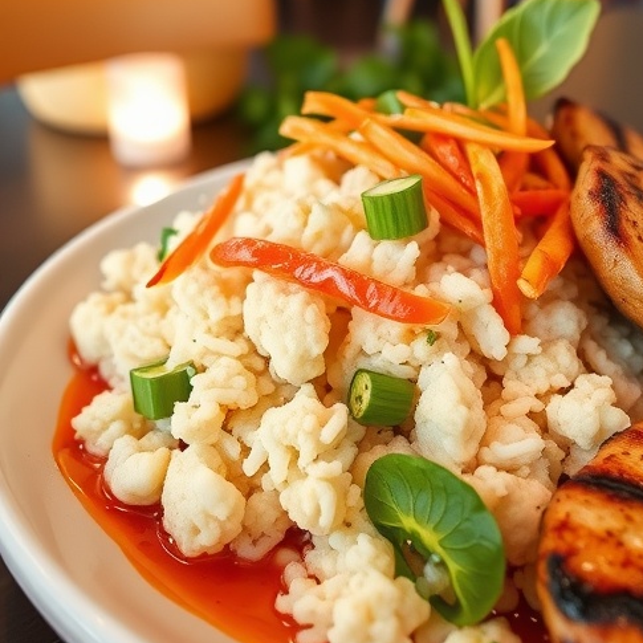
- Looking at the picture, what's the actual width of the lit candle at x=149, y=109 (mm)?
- roughly 42 millimetres
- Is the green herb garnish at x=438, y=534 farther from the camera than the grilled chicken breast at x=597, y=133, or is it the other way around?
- the grilled chicken breast
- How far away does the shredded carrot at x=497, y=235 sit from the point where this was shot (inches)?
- roughly 12.7 inches
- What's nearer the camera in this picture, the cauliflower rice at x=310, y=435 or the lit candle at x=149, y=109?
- the cauliflower rice
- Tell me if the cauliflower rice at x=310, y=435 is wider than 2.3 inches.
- yes
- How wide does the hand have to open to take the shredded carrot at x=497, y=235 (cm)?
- roughly 0.9 centimetres
